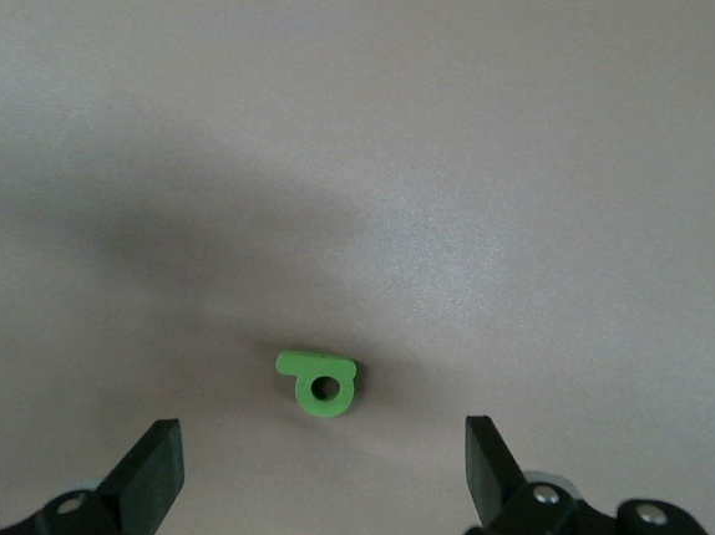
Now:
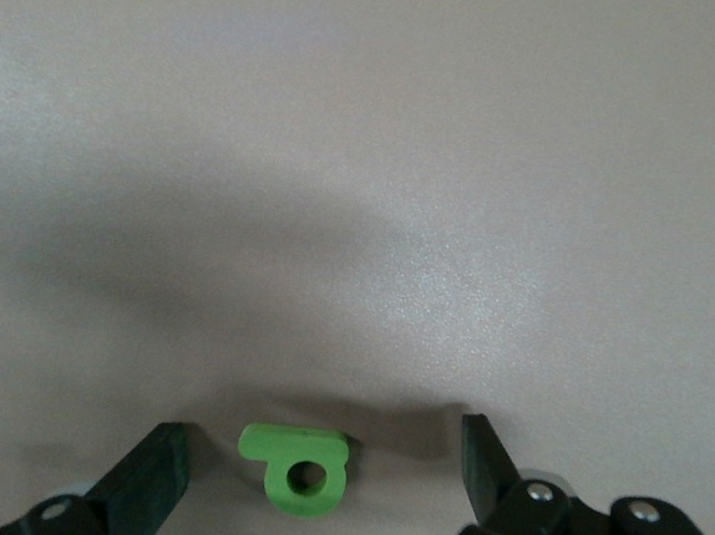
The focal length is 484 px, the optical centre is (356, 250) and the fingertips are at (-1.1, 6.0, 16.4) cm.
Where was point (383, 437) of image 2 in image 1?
[382, 360]
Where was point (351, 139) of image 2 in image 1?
[345, 132]
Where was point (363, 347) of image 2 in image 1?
[365, 294]
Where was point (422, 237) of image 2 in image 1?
[411, 212]
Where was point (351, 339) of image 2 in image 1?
[357, 288]
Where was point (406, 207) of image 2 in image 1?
[399, 189]
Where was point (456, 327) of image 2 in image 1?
[437, 280]
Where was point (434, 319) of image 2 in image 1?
[420, 274]
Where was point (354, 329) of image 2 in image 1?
[359, 280]
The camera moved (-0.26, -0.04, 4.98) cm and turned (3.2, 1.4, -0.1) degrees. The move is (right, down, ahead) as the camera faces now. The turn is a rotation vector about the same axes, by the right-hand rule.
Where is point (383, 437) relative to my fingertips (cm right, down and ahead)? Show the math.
Match in image 1: (382, 360)
Lens distortion: small
Without the rotation = (382, 360) rotated by (-3.2, -1.4, 0.1) degrees = (370, 389)
Shift in y = 389 - 437 = -48 px
Pixels from centre = 389 - 250 = 139 px
Depth = (focal length × move down - pixels from centre × move ahead) / shift = (484 × (-0.04) - 139 × 4.98) / (-48) = (-19.36 - 692.22) / (-48) = -711.58 / (-48) = 14.8 cm
Right of the camera = (x - centre x) × depth / focal length = (383 - 356) × 14.8 / 484 = 0.8 cm
Down from the camera = (y - centre y) × depth / focal length = (437 - 250) × 14.8 / 484 = 5.7 cm
Offset = (right, down, depth) - fingertips = (0.8, 5.7, 14.8) - (-1.1, 6.0, 16.4) = (1.9, -0.3, -1.6) cm
Between the fingers? yes
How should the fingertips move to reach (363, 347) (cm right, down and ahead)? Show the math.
Match in image 1: (365, 294)
Lens distortion: small
Without the rotation = (365, 294) rotated by (-3.2, -1.4, 0.1) degrees = (353, 321)
Shift in y = 321 - 347 = -26 px
Pixels from centre = 321 - 250 = 71 px
Depth = (focal length × move down - pixels from centre × move ahead) / shift = (484 × (-0.04) - 71 × 4.98) / (-26) = (-19.36 - 353.58) / (-26) = -372.94 / (-26) = 14.3 cm
Right of the camera = (x - centre x) × depth / focal length = (363 - 356) × 14.3 / 484 = 0.2 cm
Down from the camera = (y - centre y) × depth / focal length = (347 - 250) × 14.3 / 484 = 2.9 cm
Offset = (right, down, depth) - fingertips = (0.2, 2.9, 14.3) - (-1.1, 6.0, 16.4) = (1.3, -3.1, -2.1) cm
Between the fingers? no
